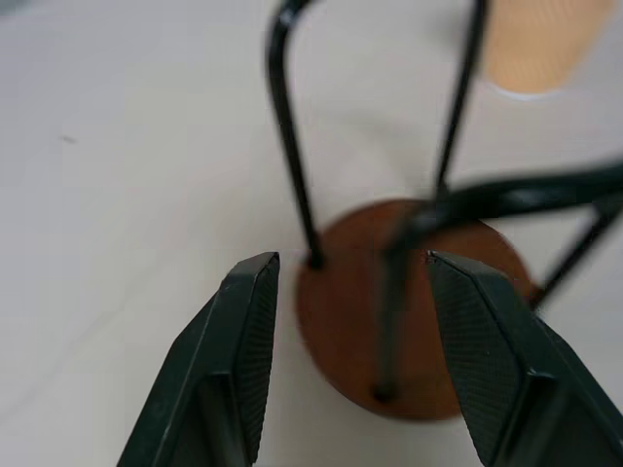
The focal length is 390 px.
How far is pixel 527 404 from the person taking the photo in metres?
0.060

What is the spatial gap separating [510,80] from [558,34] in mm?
35

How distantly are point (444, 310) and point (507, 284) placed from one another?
0.020 m

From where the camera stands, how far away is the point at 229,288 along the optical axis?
7.6 centimetres

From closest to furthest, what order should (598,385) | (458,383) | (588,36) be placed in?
(598,385) < (458,383) < (588,36)

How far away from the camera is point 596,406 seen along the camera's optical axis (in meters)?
0.057

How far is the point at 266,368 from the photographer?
7.9cm

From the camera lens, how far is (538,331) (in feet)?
0.211

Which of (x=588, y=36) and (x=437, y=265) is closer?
(x=437, y=265)

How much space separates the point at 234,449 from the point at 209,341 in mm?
20

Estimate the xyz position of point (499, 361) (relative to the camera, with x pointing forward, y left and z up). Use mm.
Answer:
(64, -32, -21)

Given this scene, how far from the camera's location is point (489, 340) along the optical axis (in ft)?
0.222

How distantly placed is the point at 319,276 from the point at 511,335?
0.130m

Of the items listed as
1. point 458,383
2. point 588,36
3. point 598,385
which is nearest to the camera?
point 598,385

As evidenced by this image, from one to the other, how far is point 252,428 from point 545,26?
9.75 inches

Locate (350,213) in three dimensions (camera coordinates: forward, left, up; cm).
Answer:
(21.0, -2.1, 1.2)

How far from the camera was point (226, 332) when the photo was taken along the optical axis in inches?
2.61

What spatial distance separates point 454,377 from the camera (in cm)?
8.4

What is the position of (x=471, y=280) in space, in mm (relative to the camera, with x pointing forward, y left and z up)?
(76, -32, -9)

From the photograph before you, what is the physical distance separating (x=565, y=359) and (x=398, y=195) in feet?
0.534

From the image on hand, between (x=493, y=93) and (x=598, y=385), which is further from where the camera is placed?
(x=493, y=93)

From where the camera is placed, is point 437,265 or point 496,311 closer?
point 496,311

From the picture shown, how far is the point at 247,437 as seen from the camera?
0.225 feet
